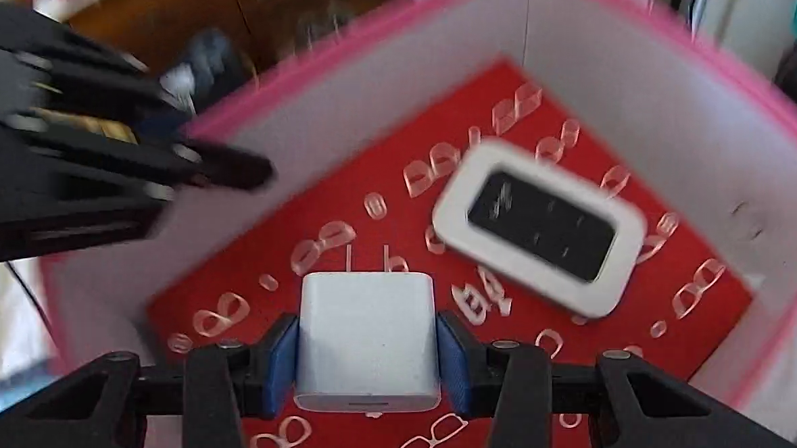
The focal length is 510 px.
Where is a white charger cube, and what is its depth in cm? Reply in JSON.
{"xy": [366, 354], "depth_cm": 12.4}
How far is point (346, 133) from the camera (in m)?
0.247
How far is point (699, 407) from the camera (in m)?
0.065
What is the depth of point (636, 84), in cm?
21.5
